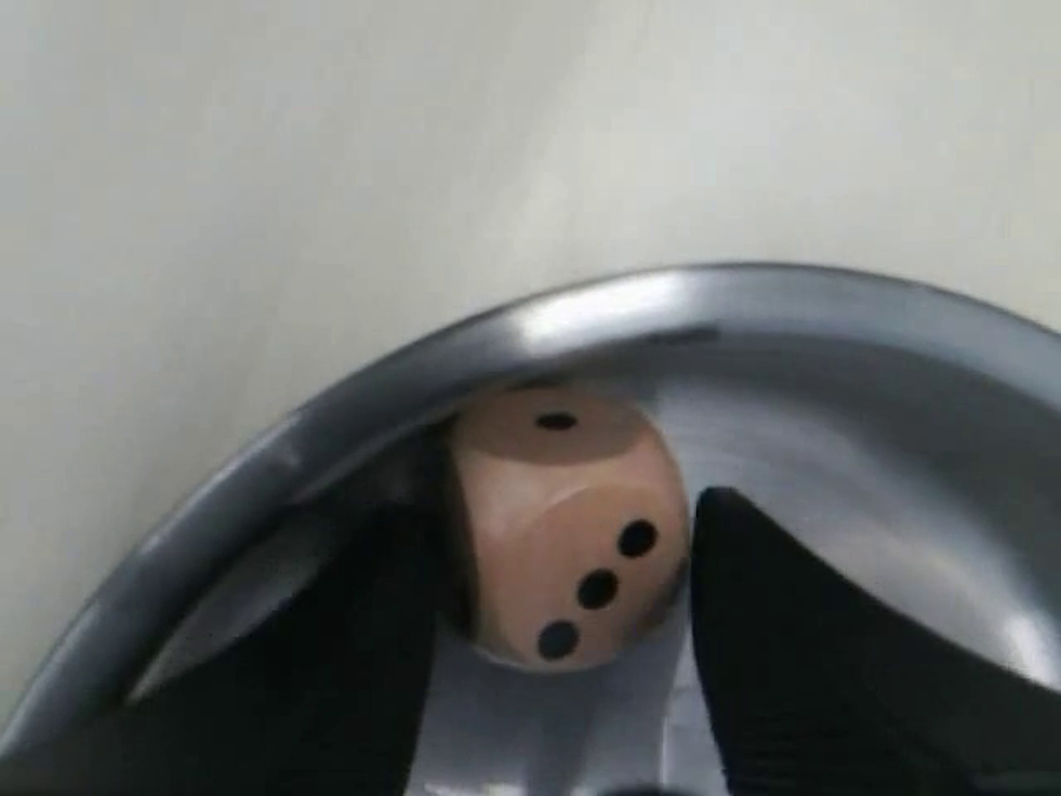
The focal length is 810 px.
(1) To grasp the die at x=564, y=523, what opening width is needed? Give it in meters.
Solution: ~0.031 meters
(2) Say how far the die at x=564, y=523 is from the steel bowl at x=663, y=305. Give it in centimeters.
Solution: ~2.9 centimeters
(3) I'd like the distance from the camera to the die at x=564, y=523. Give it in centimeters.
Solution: ~9.9 centimeters
